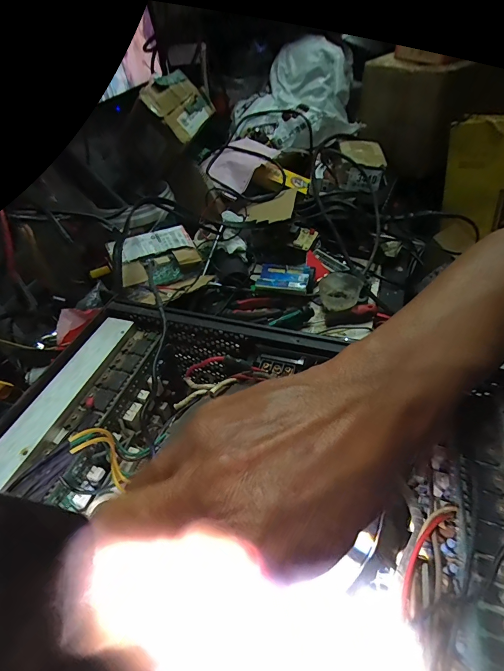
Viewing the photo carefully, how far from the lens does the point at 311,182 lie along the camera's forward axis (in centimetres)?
65.7

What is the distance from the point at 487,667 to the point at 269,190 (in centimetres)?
68.8

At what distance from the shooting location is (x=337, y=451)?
14.3cm

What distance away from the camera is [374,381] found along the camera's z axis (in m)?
0.163

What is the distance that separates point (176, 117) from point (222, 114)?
9.37 inches

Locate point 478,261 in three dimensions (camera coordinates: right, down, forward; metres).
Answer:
(0.140, -0.046, 0.215)

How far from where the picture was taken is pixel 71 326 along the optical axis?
1.593 feet

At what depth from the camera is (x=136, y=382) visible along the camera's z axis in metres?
0.330

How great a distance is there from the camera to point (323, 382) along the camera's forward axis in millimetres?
167

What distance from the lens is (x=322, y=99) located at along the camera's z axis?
2.426 ft

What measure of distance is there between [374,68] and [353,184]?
0.932 feet

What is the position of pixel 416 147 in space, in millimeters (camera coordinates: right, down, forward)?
(345, -395, 729)

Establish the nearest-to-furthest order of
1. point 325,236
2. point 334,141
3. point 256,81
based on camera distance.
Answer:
point 325,236 < point 334,141 < point 256,81

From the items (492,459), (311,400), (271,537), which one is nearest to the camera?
(271,537)

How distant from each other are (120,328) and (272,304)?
266mm

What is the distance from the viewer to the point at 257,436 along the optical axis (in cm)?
14.4

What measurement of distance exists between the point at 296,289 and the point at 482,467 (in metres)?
0.341

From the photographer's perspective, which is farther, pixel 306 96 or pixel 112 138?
pixel 306 96

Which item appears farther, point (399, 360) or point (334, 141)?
point (334, 141)

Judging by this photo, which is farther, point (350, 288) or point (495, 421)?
point (350, 288)

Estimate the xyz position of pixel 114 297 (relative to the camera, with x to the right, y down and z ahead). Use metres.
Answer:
(-0.154, -0.042, 0.390)

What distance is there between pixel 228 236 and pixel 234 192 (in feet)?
0.373

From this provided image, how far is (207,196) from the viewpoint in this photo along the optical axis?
636 mm
